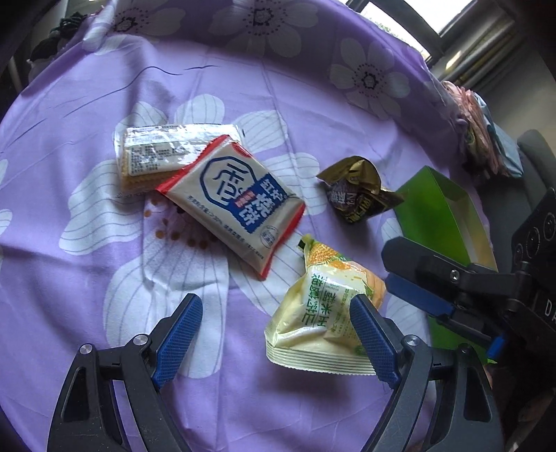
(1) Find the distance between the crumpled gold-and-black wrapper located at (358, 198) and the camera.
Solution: 174 mm
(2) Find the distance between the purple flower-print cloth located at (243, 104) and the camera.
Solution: 213 mm
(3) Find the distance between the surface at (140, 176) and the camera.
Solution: 119 mm
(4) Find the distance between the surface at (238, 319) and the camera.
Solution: 126 mm
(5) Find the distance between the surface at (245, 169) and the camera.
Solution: 147 mm
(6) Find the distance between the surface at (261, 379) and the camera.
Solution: 111 mm
